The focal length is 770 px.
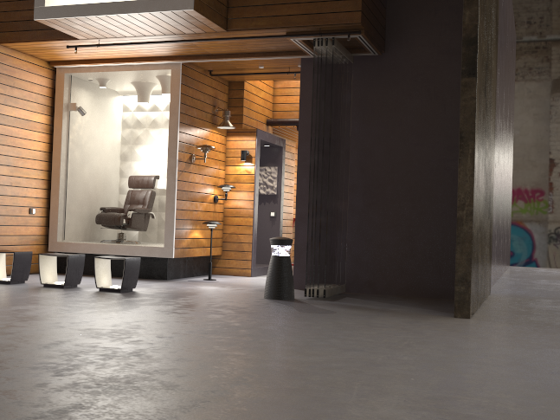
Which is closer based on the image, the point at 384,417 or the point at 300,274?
the point at 384,417

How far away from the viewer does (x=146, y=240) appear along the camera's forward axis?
12.4m

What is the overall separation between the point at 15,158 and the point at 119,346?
6163mm

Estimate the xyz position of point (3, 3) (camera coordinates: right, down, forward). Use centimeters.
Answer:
(-362, -270, 994)

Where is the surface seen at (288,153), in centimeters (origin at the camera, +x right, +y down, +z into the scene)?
(17, -111, 1515)

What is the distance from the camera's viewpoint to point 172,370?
14.1 ft

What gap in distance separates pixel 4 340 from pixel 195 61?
6.01m

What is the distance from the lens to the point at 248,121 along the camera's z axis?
12.3m

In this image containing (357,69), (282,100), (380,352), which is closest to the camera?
(380,352)

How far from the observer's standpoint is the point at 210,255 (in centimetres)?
1102

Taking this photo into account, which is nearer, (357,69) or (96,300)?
(96,300)

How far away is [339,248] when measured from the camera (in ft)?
30.4

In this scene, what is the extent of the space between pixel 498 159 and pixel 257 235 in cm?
420

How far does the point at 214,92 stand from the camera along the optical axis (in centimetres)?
1161

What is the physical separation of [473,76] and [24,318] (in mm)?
4663

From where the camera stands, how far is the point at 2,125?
1010cm

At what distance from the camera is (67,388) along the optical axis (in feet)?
12.2

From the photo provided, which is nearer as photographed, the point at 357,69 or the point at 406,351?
the point at 406,351

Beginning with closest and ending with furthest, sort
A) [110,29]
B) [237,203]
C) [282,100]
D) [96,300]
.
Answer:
[96,300] < [110,29] < [237,203] < [282,100]

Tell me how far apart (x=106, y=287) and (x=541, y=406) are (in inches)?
236

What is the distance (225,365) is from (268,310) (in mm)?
2941

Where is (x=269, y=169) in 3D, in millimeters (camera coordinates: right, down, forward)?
(-180, -702, 13214)

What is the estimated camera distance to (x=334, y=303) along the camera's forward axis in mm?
8356
